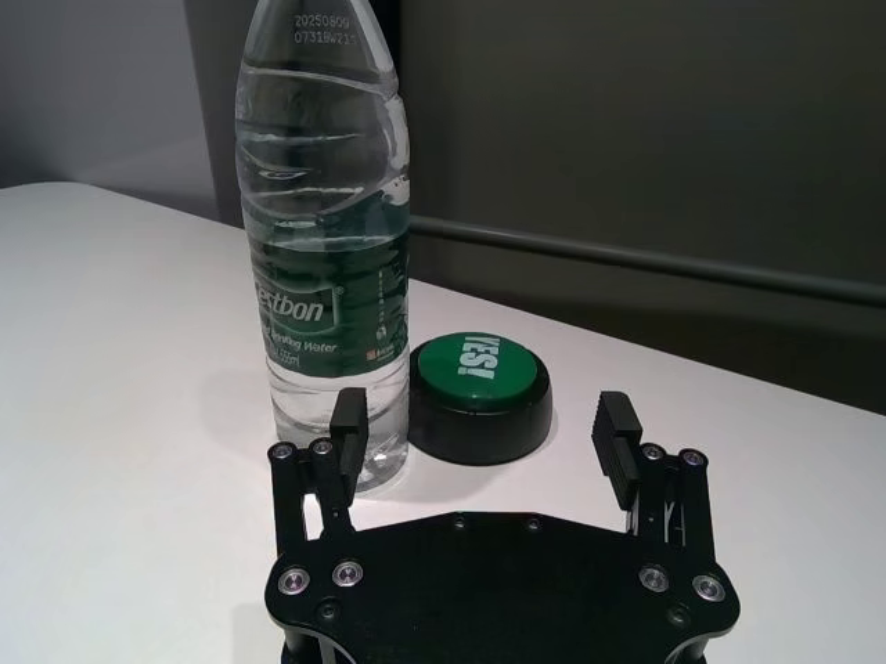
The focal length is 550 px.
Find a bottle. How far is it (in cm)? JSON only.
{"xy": [321, 116], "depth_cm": 17.5}
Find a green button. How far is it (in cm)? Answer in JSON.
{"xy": [478, 370], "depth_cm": 29.0}
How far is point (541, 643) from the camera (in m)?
0.091
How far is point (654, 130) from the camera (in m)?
0.752
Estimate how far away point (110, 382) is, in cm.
32.7
